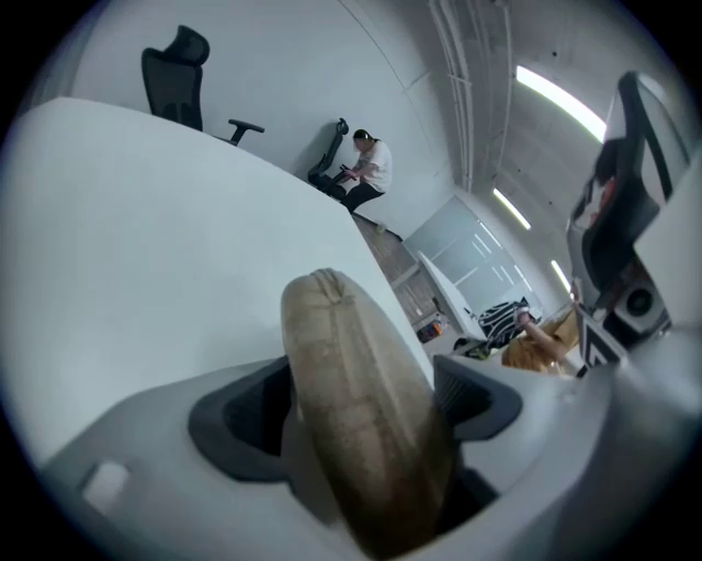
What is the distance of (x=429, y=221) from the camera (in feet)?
14.681

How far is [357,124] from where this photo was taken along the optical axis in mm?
1612

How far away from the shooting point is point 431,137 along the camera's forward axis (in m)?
2.232

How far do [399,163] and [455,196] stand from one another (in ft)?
8.568

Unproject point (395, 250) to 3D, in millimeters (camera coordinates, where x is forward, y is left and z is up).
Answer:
(3687, -856, 620)

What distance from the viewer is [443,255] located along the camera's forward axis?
427.7cm

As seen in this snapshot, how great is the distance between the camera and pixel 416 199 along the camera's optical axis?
3546mm

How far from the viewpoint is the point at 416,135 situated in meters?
2.093

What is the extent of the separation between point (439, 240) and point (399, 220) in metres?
1.372

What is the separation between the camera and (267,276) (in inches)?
5.86

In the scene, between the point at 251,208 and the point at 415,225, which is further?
the point at 415,225

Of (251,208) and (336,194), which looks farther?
(336,194)

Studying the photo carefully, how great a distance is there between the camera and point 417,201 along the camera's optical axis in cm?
361.0

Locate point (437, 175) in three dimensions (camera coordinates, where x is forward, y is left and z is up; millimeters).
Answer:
(3189, -1789, 2305)

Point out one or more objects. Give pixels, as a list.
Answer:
- tan glasses case [349,363]

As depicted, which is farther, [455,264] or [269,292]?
[455,264]

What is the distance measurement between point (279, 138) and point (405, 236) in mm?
4036

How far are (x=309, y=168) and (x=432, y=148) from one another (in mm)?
2334
